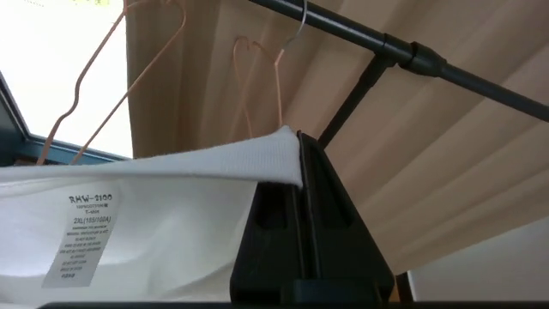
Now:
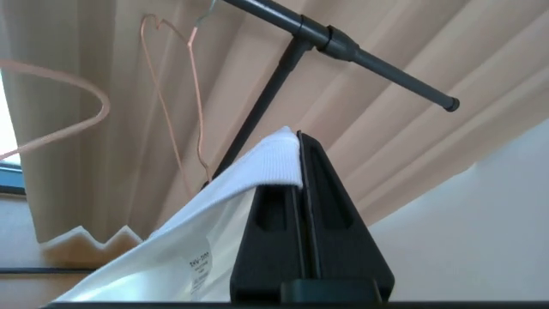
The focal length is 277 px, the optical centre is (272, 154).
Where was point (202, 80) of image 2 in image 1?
[282, 93]
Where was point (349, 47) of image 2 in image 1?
[435, 63]
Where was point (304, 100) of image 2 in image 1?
[383, 114]
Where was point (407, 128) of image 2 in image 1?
[505, 148]
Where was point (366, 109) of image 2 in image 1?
[453, 125]
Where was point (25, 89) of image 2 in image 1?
[141, 99]
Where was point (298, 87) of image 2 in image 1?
[376, 101]
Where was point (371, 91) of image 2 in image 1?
[460, 106]
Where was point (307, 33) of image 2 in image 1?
[390, 50]
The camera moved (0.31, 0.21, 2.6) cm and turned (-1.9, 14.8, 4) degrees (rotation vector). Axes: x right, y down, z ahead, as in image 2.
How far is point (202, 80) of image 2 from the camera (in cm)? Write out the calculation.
Same point in image 1: (282, 93)
Lens distortion: small
Without the rotation = (282, 93) rotated by (1.9, -14.8, -4) degrees = (204, 83)
Disparity in y = 83 - 80 = 3 px, too small to triangulate
Depth ~ 66.8 cm
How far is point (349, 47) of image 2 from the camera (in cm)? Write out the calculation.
Same point in image 1: (435, 63)
Lens distortion: small
Without the rotation = (435, 63) rotated by (1.9, -14.8, -4) degrees = (345, 55)
Disparity in y = 55 - 47 = 8 px, too small to triangulate
Depth ~ 40.3 cm
